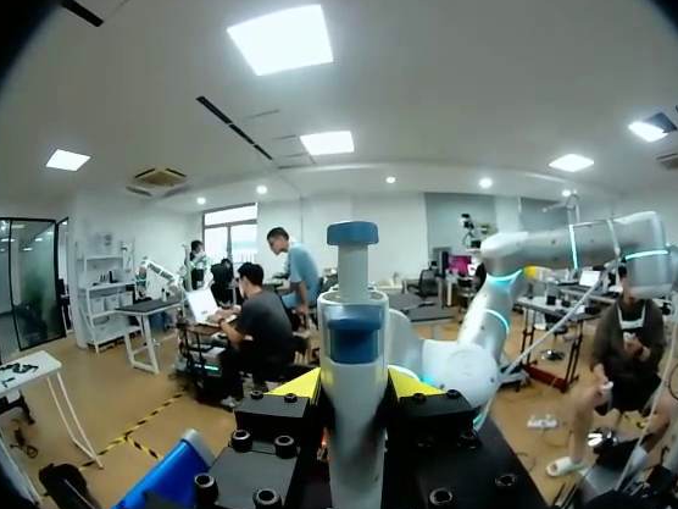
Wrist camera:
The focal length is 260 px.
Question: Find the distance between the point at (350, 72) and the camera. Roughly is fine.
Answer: 168 cm

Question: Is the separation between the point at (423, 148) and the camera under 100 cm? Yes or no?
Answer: no

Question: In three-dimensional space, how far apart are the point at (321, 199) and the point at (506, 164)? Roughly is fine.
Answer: 372 cm

